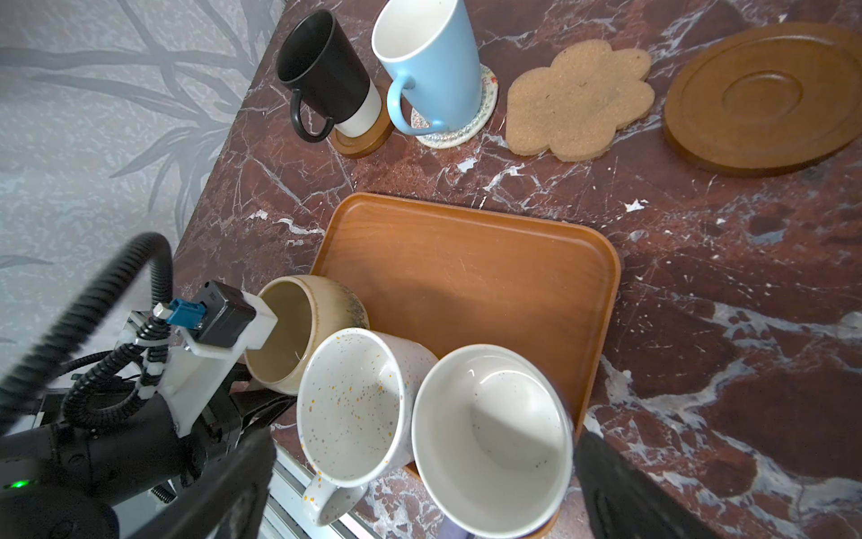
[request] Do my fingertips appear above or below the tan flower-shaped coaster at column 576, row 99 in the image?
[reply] Below.
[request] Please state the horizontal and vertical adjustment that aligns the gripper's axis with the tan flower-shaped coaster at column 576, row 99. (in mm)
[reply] right: 148, up: 94
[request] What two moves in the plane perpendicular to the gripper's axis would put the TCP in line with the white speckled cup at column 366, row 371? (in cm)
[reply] left: 4.5, down: 11.3
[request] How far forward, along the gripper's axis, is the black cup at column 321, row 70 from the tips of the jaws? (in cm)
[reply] 31.3
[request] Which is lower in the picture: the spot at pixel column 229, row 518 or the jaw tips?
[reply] The spot at pixel column 229, row 518.
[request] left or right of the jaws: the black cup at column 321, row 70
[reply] left
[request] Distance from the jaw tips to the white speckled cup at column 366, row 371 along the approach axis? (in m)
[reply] 0.148
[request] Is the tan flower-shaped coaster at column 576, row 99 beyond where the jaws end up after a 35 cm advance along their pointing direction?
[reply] No.
